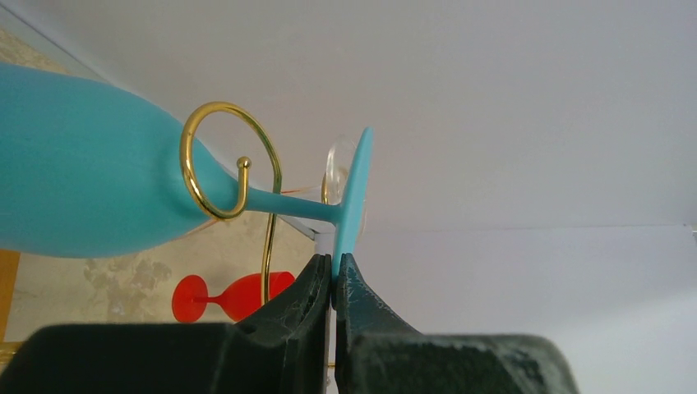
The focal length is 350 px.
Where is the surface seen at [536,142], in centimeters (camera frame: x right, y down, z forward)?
(26.5, -8.4, 51.0)

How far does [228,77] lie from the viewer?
0.423m

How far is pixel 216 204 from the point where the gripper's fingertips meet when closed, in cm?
5.2

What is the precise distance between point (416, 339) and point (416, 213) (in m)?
0.812

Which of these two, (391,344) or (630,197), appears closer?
(391,344)

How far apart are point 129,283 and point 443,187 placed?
53.4 centimetres

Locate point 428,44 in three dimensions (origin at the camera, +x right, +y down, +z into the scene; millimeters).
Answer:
(75, -156, 353)

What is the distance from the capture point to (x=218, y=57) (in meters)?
0.392

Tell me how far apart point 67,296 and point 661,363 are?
105.3 cm

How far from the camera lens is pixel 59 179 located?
110 millimetres

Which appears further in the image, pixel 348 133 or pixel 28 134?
pixel 348 133

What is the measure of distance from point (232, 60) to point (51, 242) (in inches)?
12.86

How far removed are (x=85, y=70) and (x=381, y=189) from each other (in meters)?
0.499

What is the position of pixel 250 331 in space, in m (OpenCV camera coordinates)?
(-0.020, 0.025, 0.068)

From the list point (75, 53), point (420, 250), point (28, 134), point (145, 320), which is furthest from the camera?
point (420, 250)

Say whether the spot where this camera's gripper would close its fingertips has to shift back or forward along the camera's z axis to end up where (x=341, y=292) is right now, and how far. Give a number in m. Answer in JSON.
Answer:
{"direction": "back", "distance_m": 0.049}

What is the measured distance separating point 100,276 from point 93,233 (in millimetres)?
366

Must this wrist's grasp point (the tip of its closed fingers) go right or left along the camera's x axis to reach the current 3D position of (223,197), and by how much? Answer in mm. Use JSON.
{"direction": "left", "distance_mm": 43}

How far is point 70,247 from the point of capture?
0.400ft

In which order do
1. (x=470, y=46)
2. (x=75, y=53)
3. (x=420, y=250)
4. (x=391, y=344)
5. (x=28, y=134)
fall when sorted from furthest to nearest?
(x=420, y=250) → (x=75, y=53) → (x=470, y=46) → (x=28, y=134) → (x=391, y=344)

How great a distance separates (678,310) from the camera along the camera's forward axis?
76.3cm

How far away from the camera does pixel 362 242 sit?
103.2cm

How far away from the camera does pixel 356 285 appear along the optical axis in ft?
0.339

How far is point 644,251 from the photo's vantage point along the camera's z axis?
0.820m

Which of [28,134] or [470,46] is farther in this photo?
[470,46]

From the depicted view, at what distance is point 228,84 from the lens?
17.10 inches

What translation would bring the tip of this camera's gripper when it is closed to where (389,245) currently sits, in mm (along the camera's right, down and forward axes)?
(109, 104, 857)
